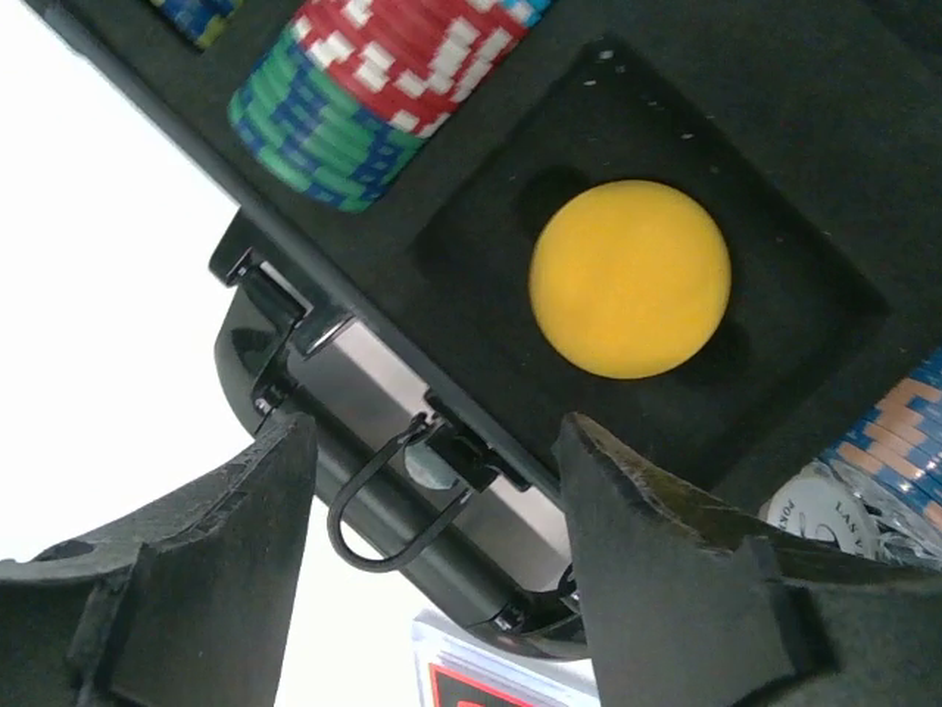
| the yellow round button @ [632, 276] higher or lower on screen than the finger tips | Higher |
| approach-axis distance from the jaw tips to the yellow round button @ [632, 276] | 3.1 cm |
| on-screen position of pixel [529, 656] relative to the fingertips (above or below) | Below |
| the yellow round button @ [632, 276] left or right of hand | Right |
